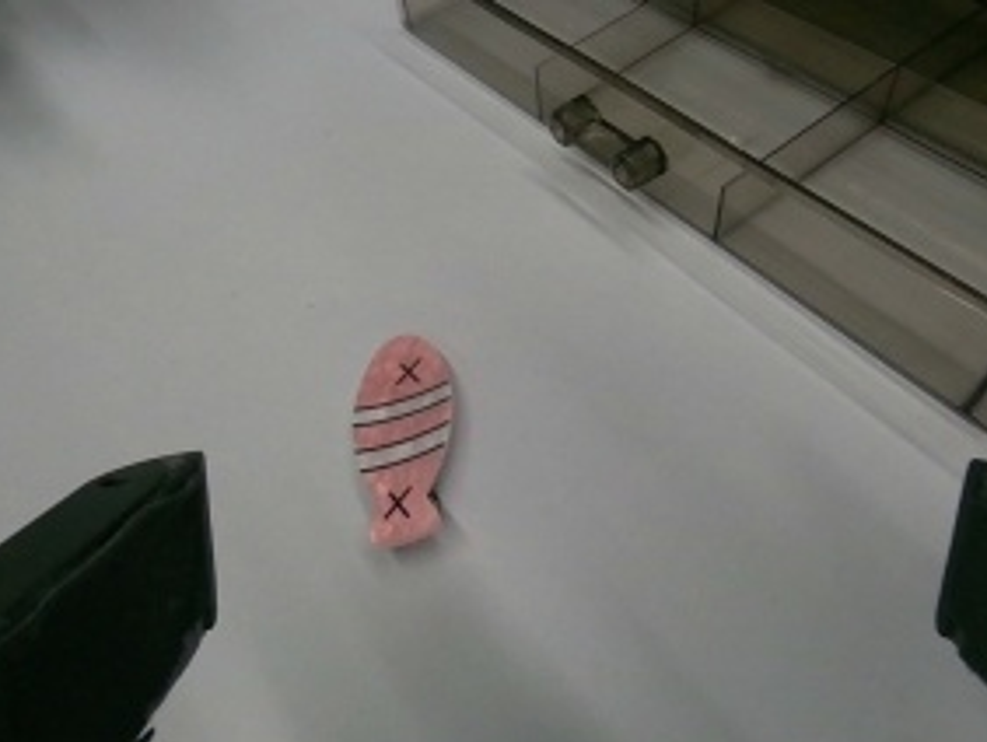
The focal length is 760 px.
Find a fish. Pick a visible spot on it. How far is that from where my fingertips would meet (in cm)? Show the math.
Where the fingertips would meet: pixel (555, 478), depth ≈ 11.2 cm
Fish: pixel (407, 390), depth ≈ 17.8 cm
Forward = object depth - fingertip depth = 17.8 - 11.2 = 6.6 cm
Right of the fingertips ≈ -2.9 cm
Down from the fingertips ≈ -1.6 cm
Total distance = √(forward² + right² + down²) = √(6.6² + (-2.9)² + (-1.6)²) = 7.4 cm
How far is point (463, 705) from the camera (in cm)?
14.0
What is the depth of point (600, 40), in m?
0.25
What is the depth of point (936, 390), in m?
0.16
